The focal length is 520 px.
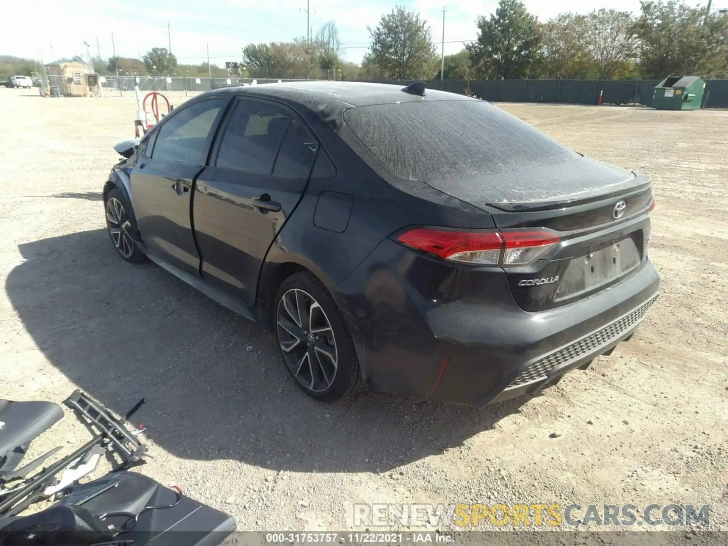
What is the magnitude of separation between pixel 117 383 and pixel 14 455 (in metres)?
0.80

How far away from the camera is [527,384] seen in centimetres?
245

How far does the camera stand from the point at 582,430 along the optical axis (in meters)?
2.84

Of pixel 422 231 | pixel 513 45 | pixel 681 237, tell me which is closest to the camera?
pixel 422 231

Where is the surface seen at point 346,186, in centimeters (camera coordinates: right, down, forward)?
(-9, -44, 264)

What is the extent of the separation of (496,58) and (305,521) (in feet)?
207

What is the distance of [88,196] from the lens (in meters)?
8.02

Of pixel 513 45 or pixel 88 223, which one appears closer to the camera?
pixel 88 223

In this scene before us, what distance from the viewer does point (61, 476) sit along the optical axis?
245 centimetres

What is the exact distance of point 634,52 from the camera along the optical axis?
1975 inches

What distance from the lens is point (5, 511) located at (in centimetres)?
217

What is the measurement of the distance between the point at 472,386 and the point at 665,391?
1537 mm

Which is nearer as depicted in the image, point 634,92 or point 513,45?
point 634,92

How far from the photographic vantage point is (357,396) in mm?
3127

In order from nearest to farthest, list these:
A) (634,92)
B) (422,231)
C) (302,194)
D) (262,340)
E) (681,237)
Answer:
(422,231) → (302,194) → (262,340) → (681,237) → (634,92)

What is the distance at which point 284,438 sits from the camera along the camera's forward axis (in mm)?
2795

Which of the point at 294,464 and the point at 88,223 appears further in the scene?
the point at 88,223

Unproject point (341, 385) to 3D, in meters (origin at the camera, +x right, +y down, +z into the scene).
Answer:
(-0.12, 0.61, 2.81)

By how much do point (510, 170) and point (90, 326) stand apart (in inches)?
129

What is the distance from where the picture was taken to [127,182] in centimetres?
484

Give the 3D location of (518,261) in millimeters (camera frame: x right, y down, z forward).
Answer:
(676, -52, 2268)

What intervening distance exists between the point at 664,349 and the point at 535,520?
197cm

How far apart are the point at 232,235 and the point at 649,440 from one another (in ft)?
8.82
